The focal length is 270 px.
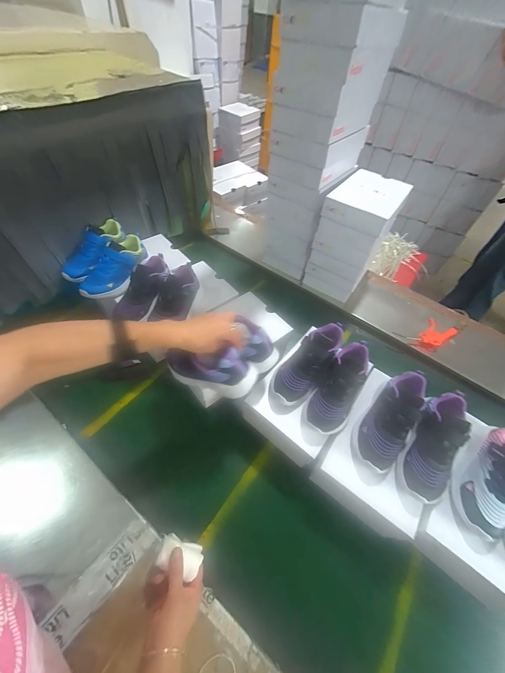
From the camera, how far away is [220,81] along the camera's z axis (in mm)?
1828

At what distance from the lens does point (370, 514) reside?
514 mm

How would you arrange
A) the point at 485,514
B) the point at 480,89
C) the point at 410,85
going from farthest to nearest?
the point at 410,85 → the point at 480,89 → the point at 485,514

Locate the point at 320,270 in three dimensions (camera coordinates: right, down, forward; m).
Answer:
(0.225, -0.220, 0.884)

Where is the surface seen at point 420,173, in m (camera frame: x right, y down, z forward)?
(0.957, -0.926, 1.511)

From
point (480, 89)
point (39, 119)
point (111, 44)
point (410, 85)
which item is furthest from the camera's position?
point (410, 85)

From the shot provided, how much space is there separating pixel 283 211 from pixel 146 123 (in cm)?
44.7

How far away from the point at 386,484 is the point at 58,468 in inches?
26.28

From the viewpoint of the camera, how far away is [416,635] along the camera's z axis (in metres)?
0.496

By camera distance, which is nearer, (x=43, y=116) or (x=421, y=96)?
(x=43, y=116)

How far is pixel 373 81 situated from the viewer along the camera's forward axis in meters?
0.652

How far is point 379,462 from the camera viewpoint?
1.632 ft

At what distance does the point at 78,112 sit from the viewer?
60.3 centimetres

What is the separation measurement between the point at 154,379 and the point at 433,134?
1790 millimetres

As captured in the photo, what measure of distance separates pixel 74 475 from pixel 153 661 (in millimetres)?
340

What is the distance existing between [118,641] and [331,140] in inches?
41.23

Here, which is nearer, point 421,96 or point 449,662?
point 449,662

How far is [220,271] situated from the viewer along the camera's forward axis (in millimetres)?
1161

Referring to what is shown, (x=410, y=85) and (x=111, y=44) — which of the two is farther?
(x=410, y=85)

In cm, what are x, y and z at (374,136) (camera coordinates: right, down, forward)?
(68.3, -112.2, 149.0)

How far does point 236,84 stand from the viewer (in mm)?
1894

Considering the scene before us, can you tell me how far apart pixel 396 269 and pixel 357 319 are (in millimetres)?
641

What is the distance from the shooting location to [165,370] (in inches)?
28.47
